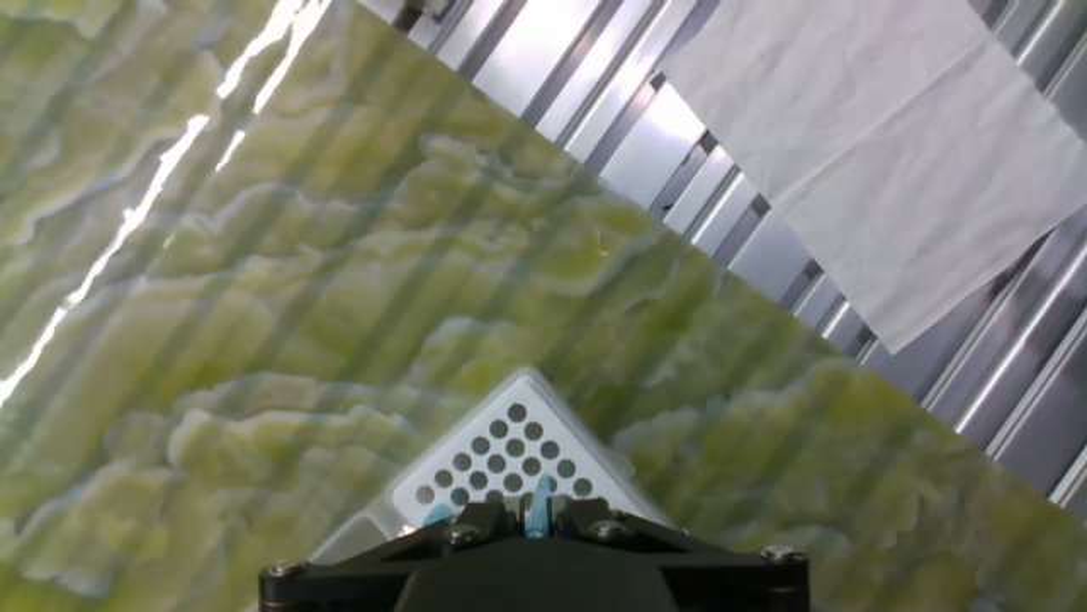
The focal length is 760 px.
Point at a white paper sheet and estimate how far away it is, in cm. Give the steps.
Location: (867, 101)
Edge pixels: (773, 208), (989, 32)
Size in pixels = √((989 - 773)² + (208 - 32)²) = 279 px
True size ≈ 13.7 cm
Depth = focal length × true size / size in pixels = 760 × 13.7 / 279 = 37.3 cm
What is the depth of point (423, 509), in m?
0.323
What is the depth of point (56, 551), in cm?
38.3
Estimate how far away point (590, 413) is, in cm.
38.0
